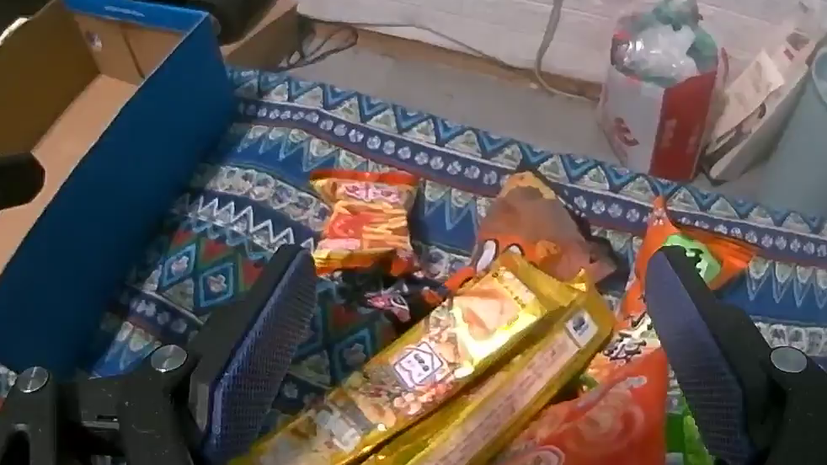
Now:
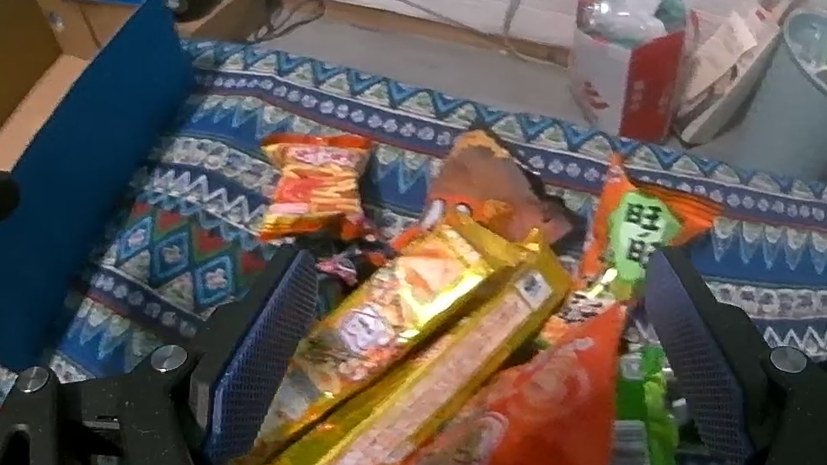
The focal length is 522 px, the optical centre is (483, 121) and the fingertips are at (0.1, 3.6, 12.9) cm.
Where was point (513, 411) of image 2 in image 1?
[569, 445]
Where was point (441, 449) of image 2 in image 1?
out of view
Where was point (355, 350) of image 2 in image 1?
[410, 386]
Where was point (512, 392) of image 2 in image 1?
[565, 427]
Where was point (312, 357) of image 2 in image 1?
[365, 391]
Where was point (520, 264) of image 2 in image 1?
[571, 304]
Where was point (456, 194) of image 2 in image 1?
[505, 234]
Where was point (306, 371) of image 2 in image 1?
[358, 405]
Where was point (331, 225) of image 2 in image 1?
[381, 261]
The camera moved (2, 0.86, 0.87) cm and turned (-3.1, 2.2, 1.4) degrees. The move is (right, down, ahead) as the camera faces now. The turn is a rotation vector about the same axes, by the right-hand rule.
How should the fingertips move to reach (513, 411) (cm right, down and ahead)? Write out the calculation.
Match in image 1: (569, 445)
Lens distortion: too large to triangulate
Depth by eye: about 18.3 cm
Right of the camera: about 1.2 cm
Down from the camera: about 11.4 cm
Offset = (right, down, depth) - fingertips = (1.2, 11.4, 18.3) - (0.1, 3.6, 12.9) = (1.1, 7.8, 5.4) cm
Between the fingers? no
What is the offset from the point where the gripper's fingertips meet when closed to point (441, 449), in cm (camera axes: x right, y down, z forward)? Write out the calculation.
Match in image 1: out of view, so can't triangulate
Depth by eye: about 19.3 cm
Right of the camera: about -1.8 cm
Down from the camera: about 14.2 cm
Offset = (right, down, depth) - fingertips = (-1.8, 14.2, 19.3) - (0.1, 3.6, 12.9) = (-1.9, 10.6, 6.4) cm
Between the fingers? no
